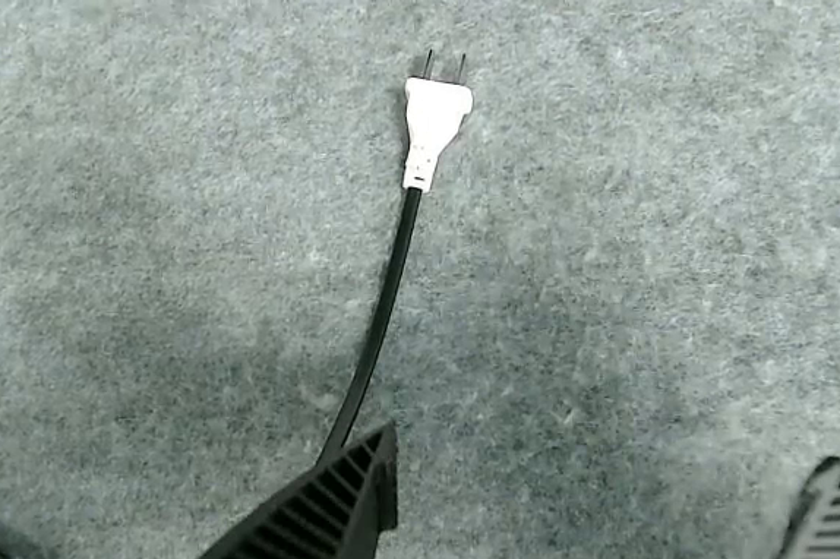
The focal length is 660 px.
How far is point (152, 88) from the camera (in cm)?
26.1
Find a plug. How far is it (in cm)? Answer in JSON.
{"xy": [439, 106], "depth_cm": 23.6}
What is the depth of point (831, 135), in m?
0.227
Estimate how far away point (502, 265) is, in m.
0.228
